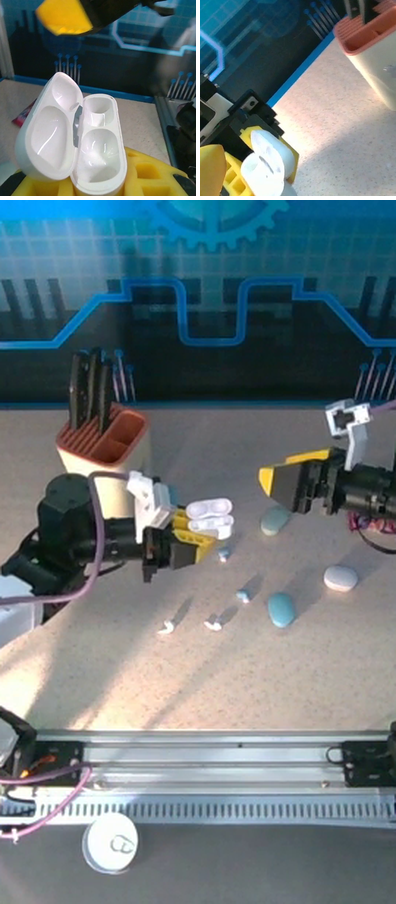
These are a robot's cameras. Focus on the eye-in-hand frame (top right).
The range from the camera to the case at (267,169) is 0.177 m.
For the fingers to line up with the case at (267,169), the hand should shift 0.037 m left.
The holder at (387,57) sits 0.347 m from the gripper's fingertips.
